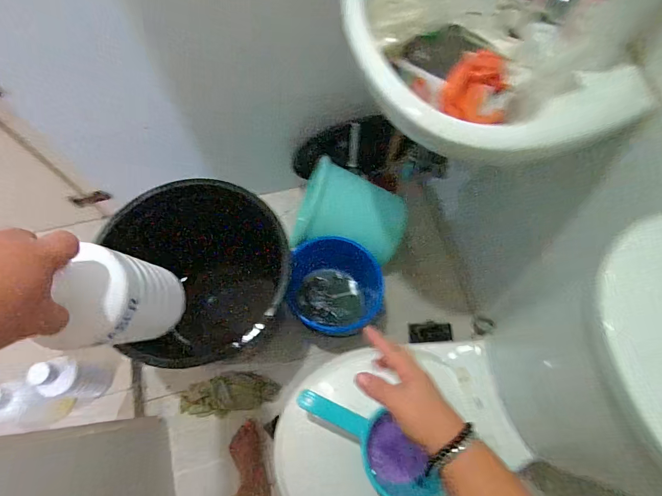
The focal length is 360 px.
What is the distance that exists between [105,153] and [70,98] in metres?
0.161

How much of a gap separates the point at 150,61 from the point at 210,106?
184 millimetres

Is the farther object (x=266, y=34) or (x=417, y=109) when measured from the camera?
(x=266, y=34)

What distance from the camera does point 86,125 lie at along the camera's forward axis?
0.941 metres

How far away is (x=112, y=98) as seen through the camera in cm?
94.2

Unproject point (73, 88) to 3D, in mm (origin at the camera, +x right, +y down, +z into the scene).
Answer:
(-637, -395, 883)

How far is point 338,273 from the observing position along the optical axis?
3.575 feet

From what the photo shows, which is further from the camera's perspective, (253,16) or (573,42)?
(253,16)

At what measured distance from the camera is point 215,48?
983mm

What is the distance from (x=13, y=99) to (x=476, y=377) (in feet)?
3.876

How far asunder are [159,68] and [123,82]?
10.0cm

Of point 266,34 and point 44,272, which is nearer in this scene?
point 44,272

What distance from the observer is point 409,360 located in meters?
0.362

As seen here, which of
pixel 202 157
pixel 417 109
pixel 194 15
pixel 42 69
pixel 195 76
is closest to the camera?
pixel 417 109

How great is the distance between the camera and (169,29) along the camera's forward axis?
0.910 m

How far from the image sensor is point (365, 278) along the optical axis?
106.6 cm

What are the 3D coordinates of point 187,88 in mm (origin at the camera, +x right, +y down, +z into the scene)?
(-407, -455, 1015)

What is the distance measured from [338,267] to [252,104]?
0.562 metres

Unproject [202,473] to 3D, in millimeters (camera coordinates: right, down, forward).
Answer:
(-347, 610, 963)

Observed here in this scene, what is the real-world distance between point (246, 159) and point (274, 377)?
2.281ft

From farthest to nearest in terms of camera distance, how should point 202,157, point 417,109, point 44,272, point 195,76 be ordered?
point 202,157 > point 195,76 > point 417,109 > point 44,272

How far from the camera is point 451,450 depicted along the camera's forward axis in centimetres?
30.8

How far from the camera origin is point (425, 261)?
3.747ft
